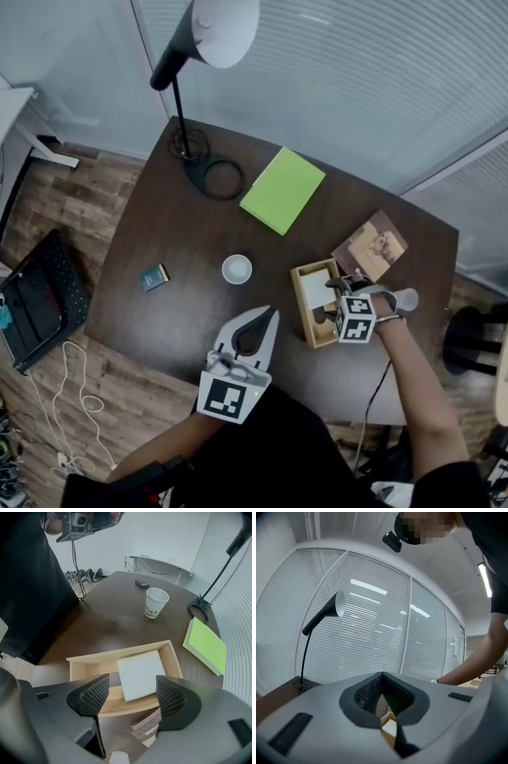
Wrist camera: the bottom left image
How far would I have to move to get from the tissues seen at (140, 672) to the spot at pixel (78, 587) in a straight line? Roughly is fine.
244 centimeters

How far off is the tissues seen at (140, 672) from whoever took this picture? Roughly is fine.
15 centimeters

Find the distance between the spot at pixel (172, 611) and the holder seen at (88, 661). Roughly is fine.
37 centimeters

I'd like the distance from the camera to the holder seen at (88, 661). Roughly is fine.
16 centimeters

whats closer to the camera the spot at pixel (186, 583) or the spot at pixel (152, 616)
the spot at pixel (152, 616)

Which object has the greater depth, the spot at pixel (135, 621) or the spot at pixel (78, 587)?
the spot at pixel (78, 587)

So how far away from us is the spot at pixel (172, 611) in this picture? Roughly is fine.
29 centimeters

